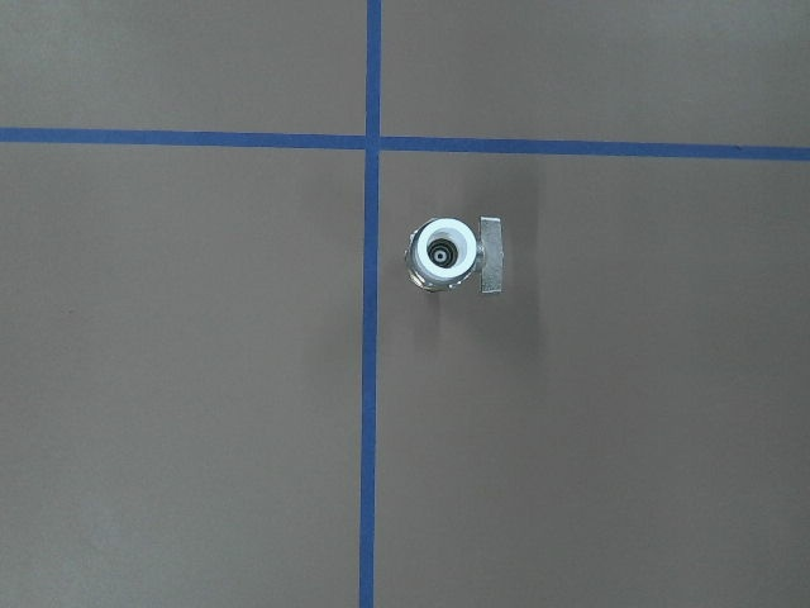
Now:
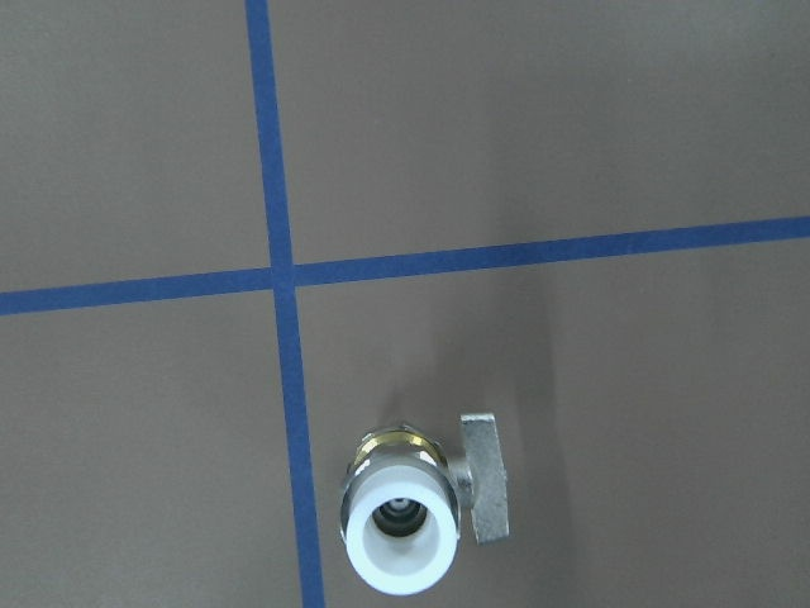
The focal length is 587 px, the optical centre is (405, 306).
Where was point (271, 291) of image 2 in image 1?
[364, 151]
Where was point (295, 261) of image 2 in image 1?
[381, 134]
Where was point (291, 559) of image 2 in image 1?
[357, 322]
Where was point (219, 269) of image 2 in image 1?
[332, 132]
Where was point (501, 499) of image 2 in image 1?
[499, 267]
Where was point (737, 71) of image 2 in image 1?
[672, 48]
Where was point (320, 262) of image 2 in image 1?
[397, 136]
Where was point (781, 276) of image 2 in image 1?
[688, 180]
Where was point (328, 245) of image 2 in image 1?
[403, 125]
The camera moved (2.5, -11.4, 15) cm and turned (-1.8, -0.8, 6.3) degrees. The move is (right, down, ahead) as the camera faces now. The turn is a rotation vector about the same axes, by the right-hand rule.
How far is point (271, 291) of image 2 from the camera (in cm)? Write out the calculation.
In image 1: (364, 151)
Lens distortion: small
Without the rotation = (364, 151) rotated by (1.8, 0.8, -6.3) degrees = (354, 136)
Shift in y = 136 − 291 = -155 px
Pixels from centre = 136 − 306 = -170 px
Depth = (focal length × move down − pixels from centre × move ahead) ÷ shift = (587 × (-11.4) − (-170) × 15) ÷ (-155) = (-6691.8 − (-2550)) ÷ (-155) = -4141.8 ÷ (-155) = 26.7 cm
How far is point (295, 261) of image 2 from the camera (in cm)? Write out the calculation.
In image 1: (381, 134)
Lens distortion: small
Without the rotation = (381, 134) rotated by (1.8, 0.8, -6.3) degrees = (369, 117)
Shift in y = 117 − 261 = -144 px
Pixels from centre = 117 − 306 = -189 px
Depth = (focal length × move down − pixels from centre × move ahead) ÷ shift = (587 × (-11.4) − (-189) × 15) ÷ (-144) = (-6691.8 − (-2835)) ÷ (-144) = -3856.8 ÷ (-144) = 26.8 cm
